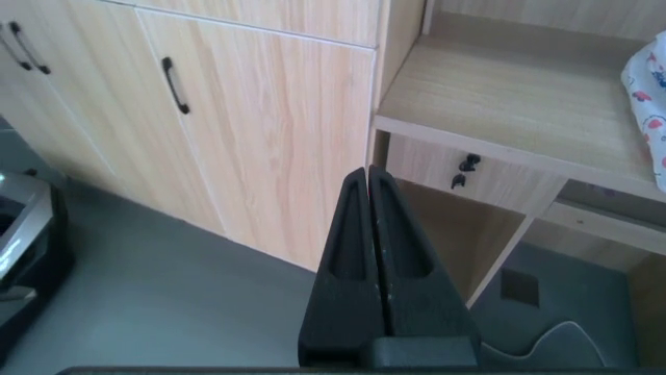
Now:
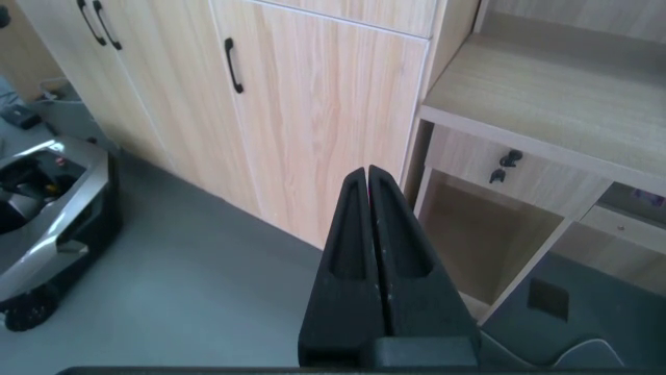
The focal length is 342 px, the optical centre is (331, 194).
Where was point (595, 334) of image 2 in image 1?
[566, 317]
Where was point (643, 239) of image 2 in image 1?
[601, 230]
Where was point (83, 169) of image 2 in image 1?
[22, 205]
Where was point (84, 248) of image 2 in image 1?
[31, 292]
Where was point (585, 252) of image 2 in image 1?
[549, 238]
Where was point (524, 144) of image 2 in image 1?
[481, 148]
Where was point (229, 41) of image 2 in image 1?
[167, 60]
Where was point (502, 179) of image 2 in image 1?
[463, 184]
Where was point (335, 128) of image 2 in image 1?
[290, 144]
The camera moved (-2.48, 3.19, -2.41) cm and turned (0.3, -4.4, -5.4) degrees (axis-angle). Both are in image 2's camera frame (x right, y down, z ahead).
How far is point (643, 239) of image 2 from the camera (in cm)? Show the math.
In image 1: (601, 230)
Lens distortion: small
With the camera's turn undone = (601, 230) rotated by (-0.3, 4.4, 5.4) degrees = (642, 263)
Shift in y = 263 − 239 = 24 px
Pixels from centre = 263 − 194 = 69 px
Depth = (focal length × move down − pixels from centre × move ahead) / shift = (342 × 3.19 − 69 × (-2.41)) / 24 = (1090.98 − (-166.29)) / 24 = 1257.27 / 24 = 52.4 cm
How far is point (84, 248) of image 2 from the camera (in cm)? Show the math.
In image 1: (31, 292)
Lens distortion: small
With the camera's turn undone = (31, 292) rotated by (-0.3, 4.4, 5.4) degrees = (67, 262)
Shift in x = 67 − 84 = -17 px
Pixels from centre = 67 − 331 = -264 px
Depth = (focal length × move right − pixels from centre × move ahead) / shift = (342 × (-2.48) − (-264) × (-2.41)) / (-17) = (-848.16 − 636.24) / (-17) = -1484.4 / (-17) = 87.3 cm
